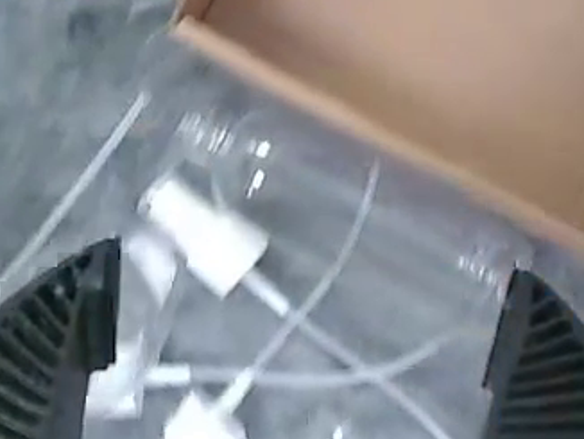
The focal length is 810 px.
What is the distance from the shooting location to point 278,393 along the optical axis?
282mm

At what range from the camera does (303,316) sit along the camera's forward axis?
282 millimetres

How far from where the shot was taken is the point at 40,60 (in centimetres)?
27.3

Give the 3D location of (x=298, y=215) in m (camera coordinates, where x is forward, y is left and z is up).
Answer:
(0.281, -0.002, 0.001)

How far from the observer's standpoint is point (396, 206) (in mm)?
281

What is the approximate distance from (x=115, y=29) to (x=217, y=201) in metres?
0.07

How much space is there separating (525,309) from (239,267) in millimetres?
160

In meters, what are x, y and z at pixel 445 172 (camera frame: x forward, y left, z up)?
(0.236, -0.044, 0.014)

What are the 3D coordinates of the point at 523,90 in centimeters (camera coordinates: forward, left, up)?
(29.0, -8.1, 4.6)

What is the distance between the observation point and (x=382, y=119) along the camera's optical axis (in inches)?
11.20

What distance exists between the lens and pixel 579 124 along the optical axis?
0.29 metres

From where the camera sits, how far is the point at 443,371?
0.29 m

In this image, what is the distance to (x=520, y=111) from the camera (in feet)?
0.95

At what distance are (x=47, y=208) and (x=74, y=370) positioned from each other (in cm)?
17.7

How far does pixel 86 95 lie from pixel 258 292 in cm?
9.1

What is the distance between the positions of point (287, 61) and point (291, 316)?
0.289ft

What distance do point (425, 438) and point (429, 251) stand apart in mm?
62

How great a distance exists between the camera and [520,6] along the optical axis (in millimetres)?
284
